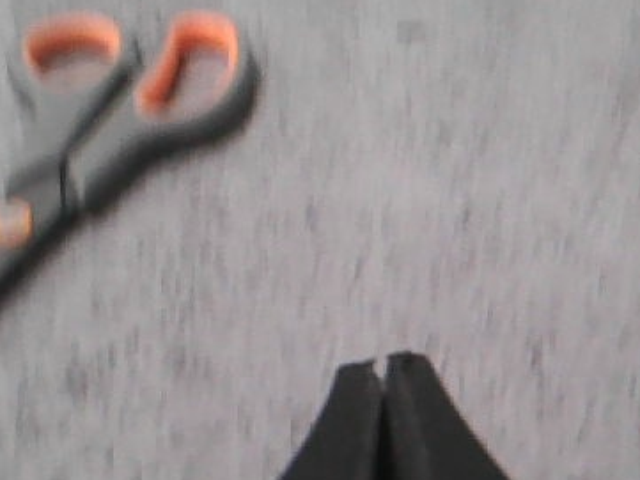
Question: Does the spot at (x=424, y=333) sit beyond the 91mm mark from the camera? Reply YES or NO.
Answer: YES.

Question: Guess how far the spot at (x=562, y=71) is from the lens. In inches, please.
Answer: Estimated at 12.0in.

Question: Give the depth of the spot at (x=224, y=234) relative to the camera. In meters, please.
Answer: The spot at (x=224, y=234) sits about 0.230m away.

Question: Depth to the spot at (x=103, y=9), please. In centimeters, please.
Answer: Roughly 33.4cm from the viewpoint.

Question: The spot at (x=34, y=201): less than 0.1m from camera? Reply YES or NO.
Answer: NO.

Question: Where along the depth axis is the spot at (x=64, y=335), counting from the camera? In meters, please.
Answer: It's 0.201m away.

